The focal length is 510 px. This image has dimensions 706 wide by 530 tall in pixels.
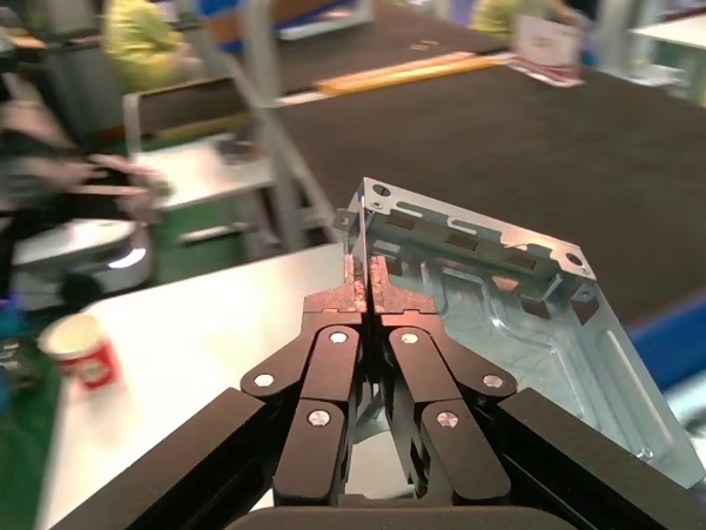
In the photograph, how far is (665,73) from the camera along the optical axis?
118.51 inches

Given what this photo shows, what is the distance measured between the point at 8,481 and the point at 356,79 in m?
1.633

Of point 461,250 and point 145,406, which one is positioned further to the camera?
point 145,406

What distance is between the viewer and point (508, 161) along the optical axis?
2.632ft

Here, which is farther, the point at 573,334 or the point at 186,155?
the point at 186,155

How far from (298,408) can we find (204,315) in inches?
34.34

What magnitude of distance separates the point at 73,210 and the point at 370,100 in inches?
32.88

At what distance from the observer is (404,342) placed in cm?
11.5

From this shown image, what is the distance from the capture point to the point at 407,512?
6.7 cm

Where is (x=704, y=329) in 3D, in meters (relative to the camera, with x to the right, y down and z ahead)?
(0.234, 0.043, 0.350)

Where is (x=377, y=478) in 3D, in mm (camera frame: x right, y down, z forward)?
(30, 264, 632)

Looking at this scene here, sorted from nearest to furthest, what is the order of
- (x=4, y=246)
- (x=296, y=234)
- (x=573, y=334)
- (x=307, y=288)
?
(x=573, y=334), (x=4, y=246), (x=307, y=288), (x=296, y=234)

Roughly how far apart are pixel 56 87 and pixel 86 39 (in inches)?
16.49

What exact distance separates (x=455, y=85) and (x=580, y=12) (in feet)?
9.578

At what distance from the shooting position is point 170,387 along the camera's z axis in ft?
2.584

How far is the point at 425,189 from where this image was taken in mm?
757

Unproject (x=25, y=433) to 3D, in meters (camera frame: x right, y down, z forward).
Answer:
(-1.148, 0.589, 1.731)

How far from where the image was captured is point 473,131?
90.9 centimetres

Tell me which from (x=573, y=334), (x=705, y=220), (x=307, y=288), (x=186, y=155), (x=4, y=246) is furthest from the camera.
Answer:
(x=186, y=155)

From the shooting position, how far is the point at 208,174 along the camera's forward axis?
59.30 inches

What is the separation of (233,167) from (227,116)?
30.7cm

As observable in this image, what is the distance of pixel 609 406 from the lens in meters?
0.179
